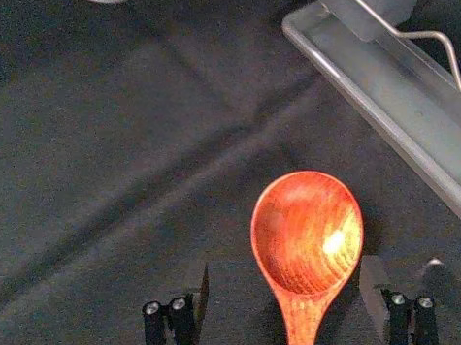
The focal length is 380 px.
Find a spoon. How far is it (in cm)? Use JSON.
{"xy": [308, 220], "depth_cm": 21.5}
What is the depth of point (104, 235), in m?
0.23
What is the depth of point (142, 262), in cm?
22.7
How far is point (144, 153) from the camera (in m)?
0.26
